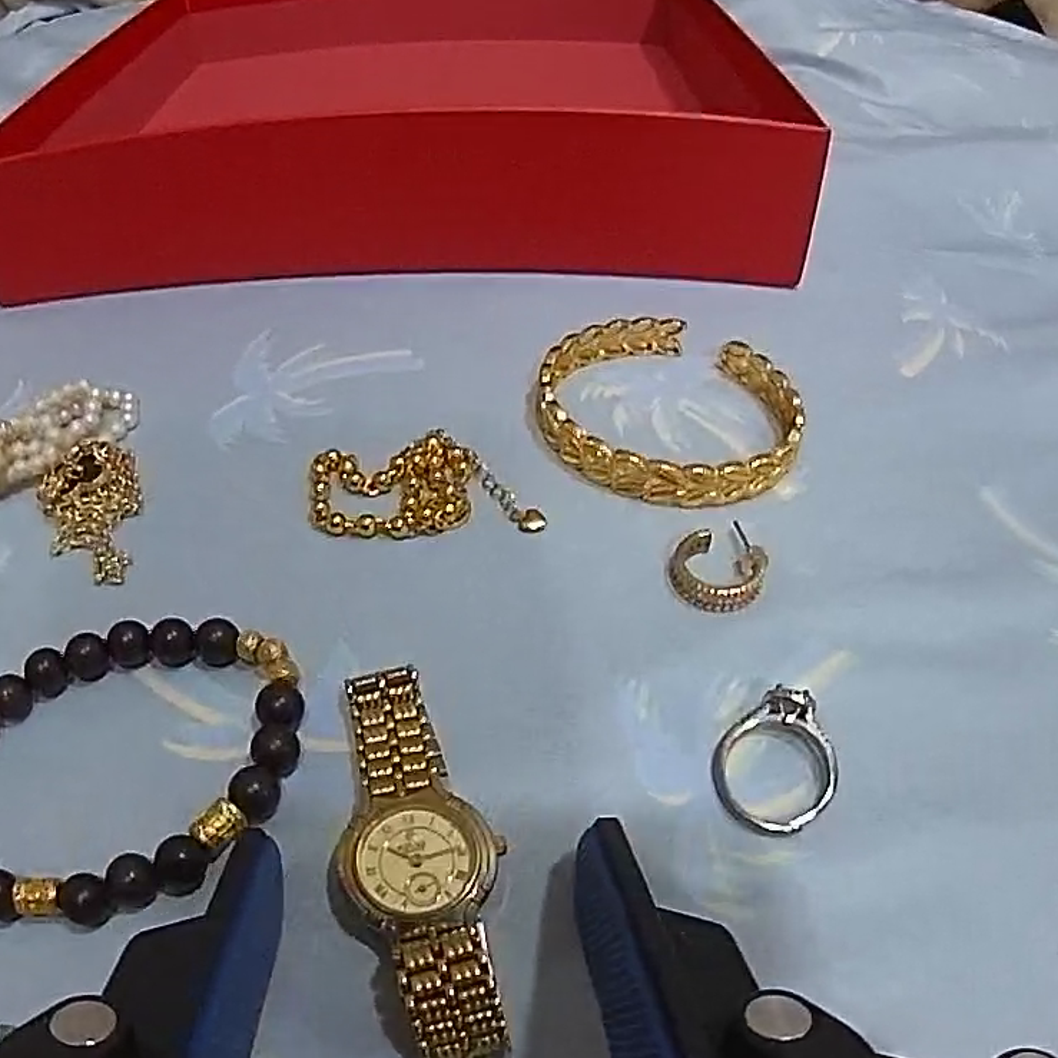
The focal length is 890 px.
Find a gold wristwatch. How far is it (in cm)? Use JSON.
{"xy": [414, 858], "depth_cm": 12.1}
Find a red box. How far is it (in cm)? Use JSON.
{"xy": [382, 115], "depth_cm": 18.8}
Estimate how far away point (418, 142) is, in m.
0.194
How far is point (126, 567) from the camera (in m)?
0.167
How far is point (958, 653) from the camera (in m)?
0.144
